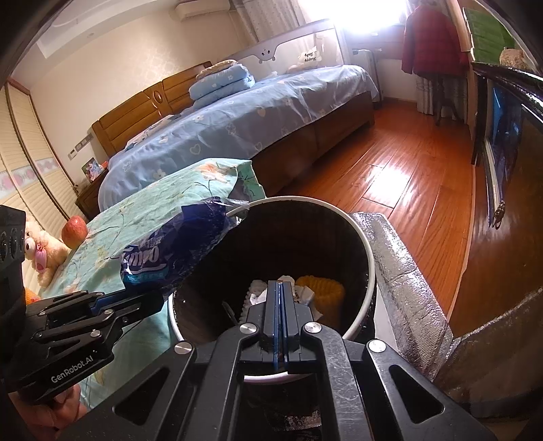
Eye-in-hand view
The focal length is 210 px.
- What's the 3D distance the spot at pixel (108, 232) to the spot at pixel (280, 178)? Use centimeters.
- Approx. 77.0 centimeters.
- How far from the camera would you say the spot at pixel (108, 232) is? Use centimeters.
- Approx. 34.5 centimeters.
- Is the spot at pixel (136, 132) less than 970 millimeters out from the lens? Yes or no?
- No.
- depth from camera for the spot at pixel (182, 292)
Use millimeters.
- Approx. 202 millimeters.
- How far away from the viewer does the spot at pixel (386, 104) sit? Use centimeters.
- Approx. 173.2 centimeters.
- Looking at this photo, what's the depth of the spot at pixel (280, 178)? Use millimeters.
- Approx. 962 millimeters.
